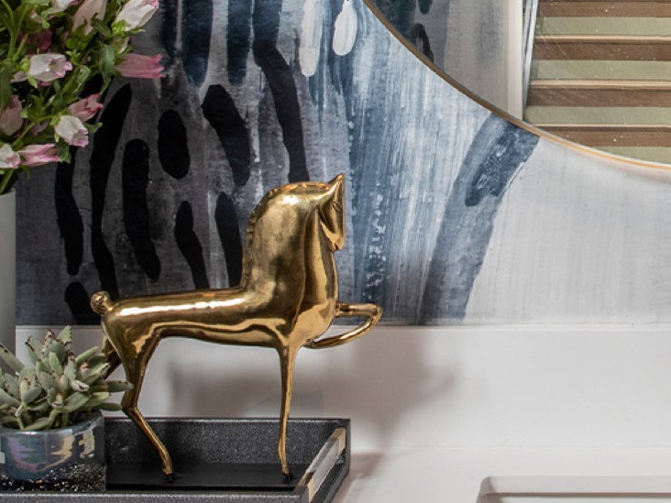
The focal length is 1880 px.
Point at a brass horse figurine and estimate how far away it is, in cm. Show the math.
Location: (250, 306)
Edges: (121, 399), (343, 237)
Size in pixels = sqrt((343 - 121)^2 + (399 - 237)^2) = 275 px
Real size: about 23.3 cm
Depth = focal length * real size / size in pixels = 1880 * 23.3 / 275 = 159.3 cm
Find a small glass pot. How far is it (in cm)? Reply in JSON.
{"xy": [51, 458], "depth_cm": 155.3}
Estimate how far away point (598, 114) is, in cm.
171.1
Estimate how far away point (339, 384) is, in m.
1.73
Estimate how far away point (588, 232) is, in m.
1.74
